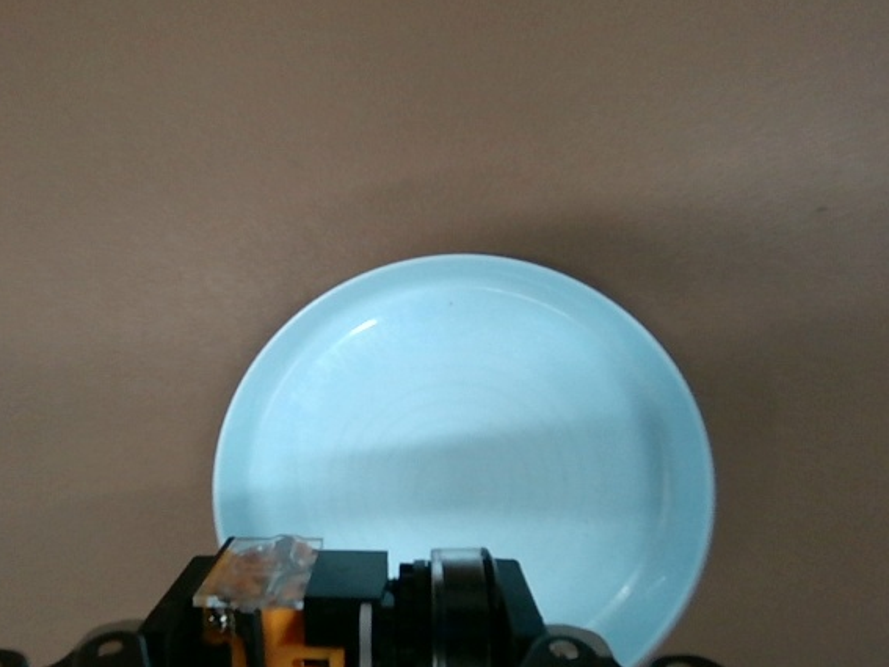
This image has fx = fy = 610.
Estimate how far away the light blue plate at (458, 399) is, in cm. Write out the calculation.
Physical span ≈ 17.7 cm
Opposite edges: (255, 362), (712, 507)
Span in pixels = √((712 - 255)² + (507 - 362)²) = 479 px
Distance from the camera = focal length × physical span / span in pixels = 610 × 17.7 / 479 = 22.5 cm
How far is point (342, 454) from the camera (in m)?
0.24
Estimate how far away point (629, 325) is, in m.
0.22
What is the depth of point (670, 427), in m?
0.22
